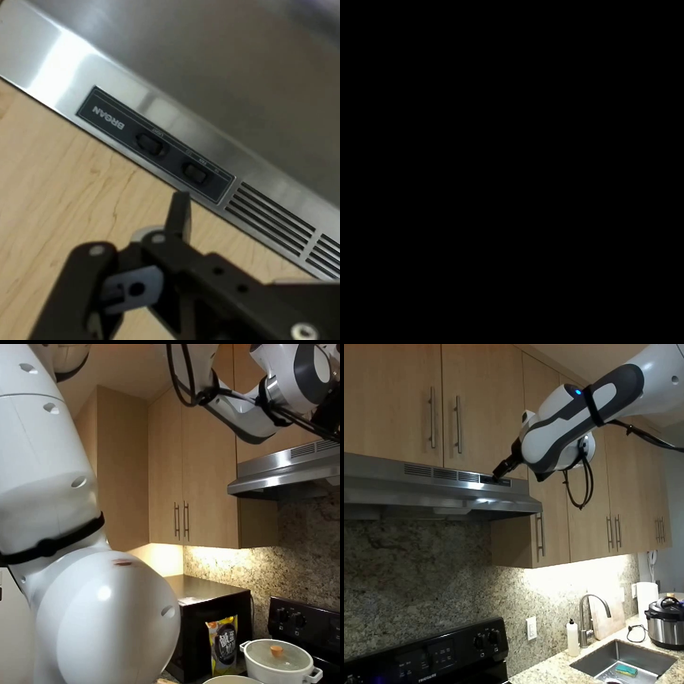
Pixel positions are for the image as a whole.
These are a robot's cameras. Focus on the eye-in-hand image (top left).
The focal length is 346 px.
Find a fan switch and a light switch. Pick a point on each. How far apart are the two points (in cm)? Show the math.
Fan switch: pixel (194, 174), depth ≈ 29.8 cm
Light switch: pixel (149, 144), depth ≈ 29.6 cm
Difference across the image ≈ 4.6 cm
Depth difference = 29.8 - 29.6 = 0.2 cm
Straight-line distance = √(difference across the image² + depth difference²) = √(4.6² + 0.2²) = 4.6 cm
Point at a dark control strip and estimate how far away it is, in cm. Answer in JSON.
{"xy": [174, 155], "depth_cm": 29.9}
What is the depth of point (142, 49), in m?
0.28
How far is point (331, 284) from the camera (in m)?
0.10
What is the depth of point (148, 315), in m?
0.30
